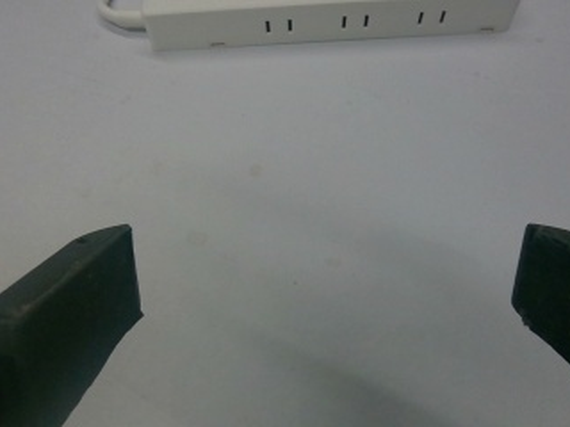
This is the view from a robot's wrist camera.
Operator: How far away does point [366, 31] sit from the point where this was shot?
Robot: around 225 millimetres
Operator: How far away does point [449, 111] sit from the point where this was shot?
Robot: around 198 millimetres
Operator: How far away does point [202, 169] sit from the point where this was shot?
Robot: around 186 millimetres
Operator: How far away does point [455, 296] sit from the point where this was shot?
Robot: around 150 millimetres
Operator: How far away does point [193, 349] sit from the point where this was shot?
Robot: around 144 millimetres
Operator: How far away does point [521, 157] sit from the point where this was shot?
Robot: around 182 millimetres
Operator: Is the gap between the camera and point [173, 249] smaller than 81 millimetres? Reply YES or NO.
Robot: NO
